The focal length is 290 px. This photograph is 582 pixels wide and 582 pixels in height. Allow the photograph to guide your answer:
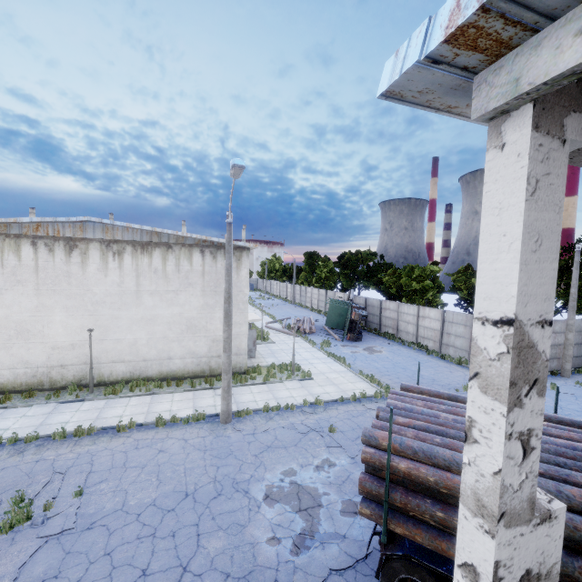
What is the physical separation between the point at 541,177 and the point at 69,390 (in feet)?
64.8

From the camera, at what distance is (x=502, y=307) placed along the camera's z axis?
202cm

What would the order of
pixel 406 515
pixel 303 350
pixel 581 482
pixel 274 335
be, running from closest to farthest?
pixel 581 482
pixel 406 515
pixel 303 350
pixel 274 335

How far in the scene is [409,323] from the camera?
92.5ft

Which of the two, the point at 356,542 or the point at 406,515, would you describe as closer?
the point at 406,515

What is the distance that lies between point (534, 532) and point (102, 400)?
661 inches

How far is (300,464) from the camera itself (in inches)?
395

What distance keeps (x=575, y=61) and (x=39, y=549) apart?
11500 millimetres

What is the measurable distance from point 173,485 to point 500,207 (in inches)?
422

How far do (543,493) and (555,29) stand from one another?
3250 millimetres

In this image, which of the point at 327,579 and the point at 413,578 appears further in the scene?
the point at 327,579

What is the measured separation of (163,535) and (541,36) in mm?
10395

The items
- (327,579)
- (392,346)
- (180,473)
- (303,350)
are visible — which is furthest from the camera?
(392,346)

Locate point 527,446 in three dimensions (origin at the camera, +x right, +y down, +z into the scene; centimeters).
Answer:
(169, 112, 208)

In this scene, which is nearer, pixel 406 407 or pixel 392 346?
pixel 406 407

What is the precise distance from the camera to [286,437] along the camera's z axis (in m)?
11.6

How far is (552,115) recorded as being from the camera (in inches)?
75.0

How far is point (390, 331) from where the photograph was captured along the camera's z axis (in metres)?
31.0

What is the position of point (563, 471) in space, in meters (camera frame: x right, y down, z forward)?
(4.28, 2.84, 4.58)

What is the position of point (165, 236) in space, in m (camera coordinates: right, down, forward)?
(-7.06, -3.03, 16.31)

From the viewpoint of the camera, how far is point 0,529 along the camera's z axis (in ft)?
23.2

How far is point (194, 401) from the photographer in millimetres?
14484

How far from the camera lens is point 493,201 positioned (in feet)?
6.84
